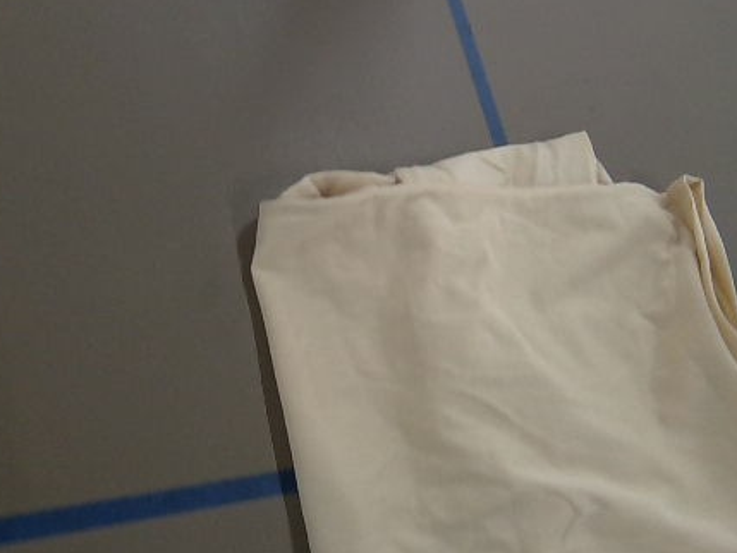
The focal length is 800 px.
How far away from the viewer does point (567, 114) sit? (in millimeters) approximately 468 mm
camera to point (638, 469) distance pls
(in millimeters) approximately 381 mm
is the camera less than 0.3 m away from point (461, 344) nope
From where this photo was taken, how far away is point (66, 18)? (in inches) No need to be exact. approximately 15 in
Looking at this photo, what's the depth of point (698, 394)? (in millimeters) approximately 409 mm
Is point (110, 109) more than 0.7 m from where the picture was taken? nope
